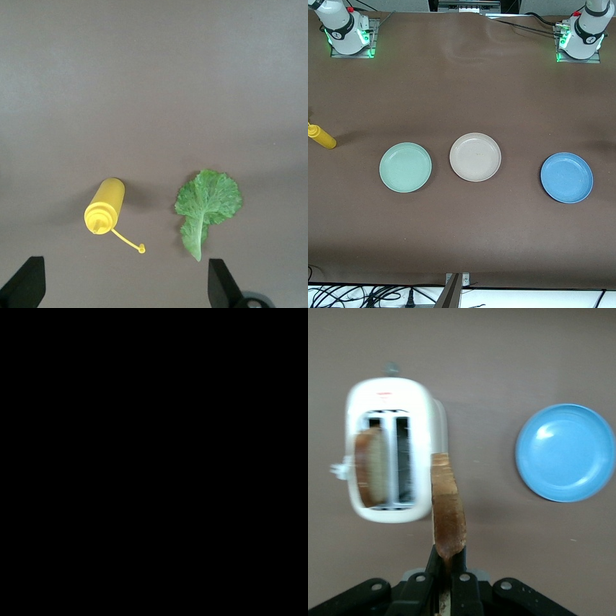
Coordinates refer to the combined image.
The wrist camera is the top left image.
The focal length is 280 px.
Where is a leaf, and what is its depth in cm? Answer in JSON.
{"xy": [205, 209], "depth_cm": 51.5}
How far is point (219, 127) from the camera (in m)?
0.501
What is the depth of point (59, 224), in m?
0.546
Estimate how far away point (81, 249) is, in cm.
55.8
